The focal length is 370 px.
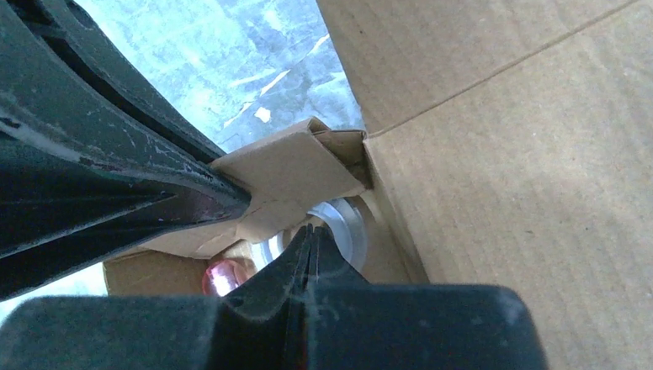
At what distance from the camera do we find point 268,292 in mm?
80

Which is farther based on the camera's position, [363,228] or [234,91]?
[234,91]

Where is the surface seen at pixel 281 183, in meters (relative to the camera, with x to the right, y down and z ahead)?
(-0.016, 0.000, 0.128)

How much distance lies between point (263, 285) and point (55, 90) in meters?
0.06

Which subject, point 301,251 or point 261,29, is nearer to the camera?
point 301,251

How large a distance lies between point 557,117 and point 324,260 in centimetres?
6.7

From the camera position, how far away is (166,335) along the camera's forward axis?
31 millimetres

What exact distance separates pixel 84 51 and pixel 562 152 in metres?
0.11

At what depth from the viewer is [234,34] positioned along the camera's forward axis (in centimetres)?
17.4

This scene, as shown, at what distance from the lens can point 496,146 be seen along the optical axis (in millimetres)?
88

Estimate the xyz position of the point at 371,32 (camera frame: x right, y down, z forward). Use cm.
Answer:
(1.1, -3.9, 9.3)

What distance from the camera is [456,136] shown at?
0.09m

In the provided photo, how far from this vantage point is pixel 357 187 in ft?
0.44

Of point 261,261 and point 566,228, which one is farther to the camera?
point 261,261

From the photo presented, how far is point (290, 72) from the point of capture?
0.547 feet

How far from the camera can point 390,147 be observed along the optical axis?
0.10 meters

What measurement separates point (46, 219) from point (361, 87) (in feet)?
0.28
